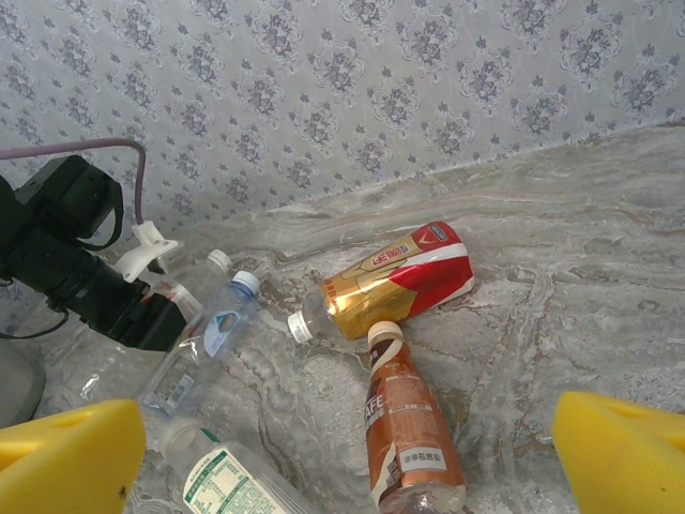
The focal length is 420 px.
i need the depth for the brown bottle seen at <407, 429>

27.5 centimeters

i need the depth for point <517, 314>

37.9 centimeters

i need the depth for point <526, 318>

37.2 centimeters

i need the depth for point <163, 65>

56.4 centimeters

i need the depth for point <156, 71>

57.0 centimeters

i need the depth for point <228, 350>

46.7 centimeters

